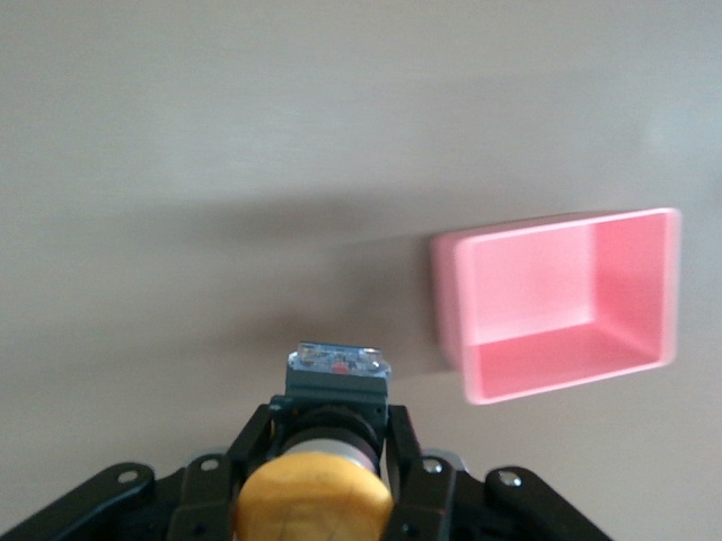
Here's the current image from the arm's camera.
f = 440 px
Prompt: What's farther from the viewpoint: the point at [579, 420] or the point at [271, 95]?
(A) the point at [271, 95]
(B) the point at [579, 420]
Response: (B) the point at [579, 420]

Prompt: What's farther from the viewpoint: the point at [570, 106] or the point at [332, 396]?
(A) the point at [332, 396]
(B) the point at [570, 106]
Response: (B) the point at [570, 106]

Prompt: At what distance from the camera does the point at [442, 116] appear?
(A) 308 mm
(B) 459 mm
(C) 1017 mm
(D) 683 mm
Response: (A) 308 mm

Prompt: Estimate how far the point at [271, 95] lies from the point at [656, 331] in the physical scene.
(A) 855 mm
(B) 312 mm
(C) 517 mm
(D) 1413 mm
Response: (B) 312 mm

Prompt: Distance of the point at [253, 353] relative to the point at [442, 116]?
(A) 667 mm
(B) 217 mm
(C) 1169 mm
(D) 381 mm
Response: (B) 217 mm

Prompt: What's the range from the camera to the point at [253, 353]?
(A) 316 mm
(B) 151 mm
Response: (A) 316 mm

Prompt: Please verify whether the lens is less than 200 mm from the point at [656, 331].
(A) No
(B) Yes
Response: (A) No

Prompt: What is the direct line distance between the point at [579, 420] and the point at [332, 396]?
(A) 321 mm
(B) 147 mm
Response: (A) 321 mm

